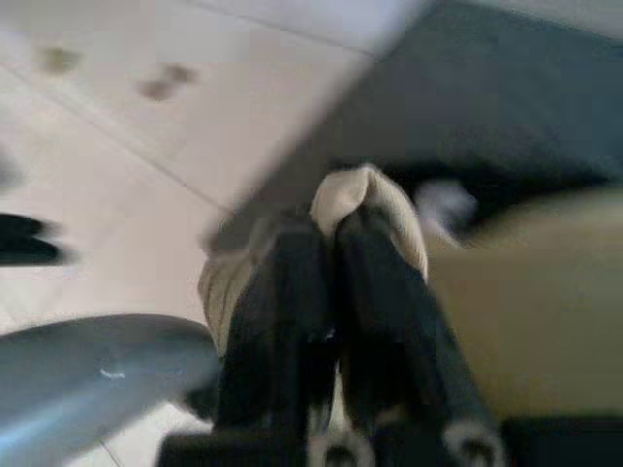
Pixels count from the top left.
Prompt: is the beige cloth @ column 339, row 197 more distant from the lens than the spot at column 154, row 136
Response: no

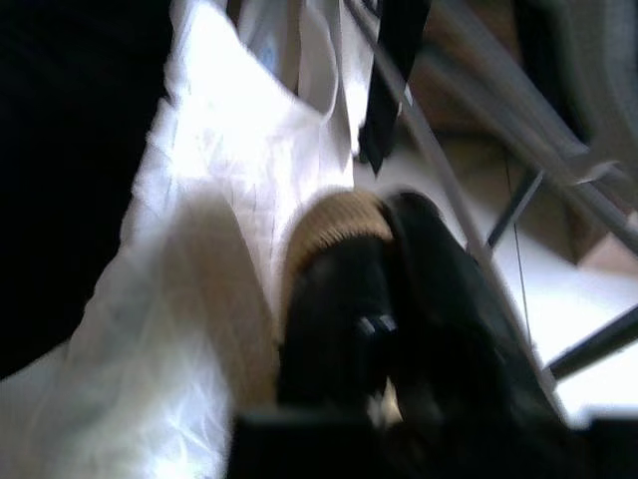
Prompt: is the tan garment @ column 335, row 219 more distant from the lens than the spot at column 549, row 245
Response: no

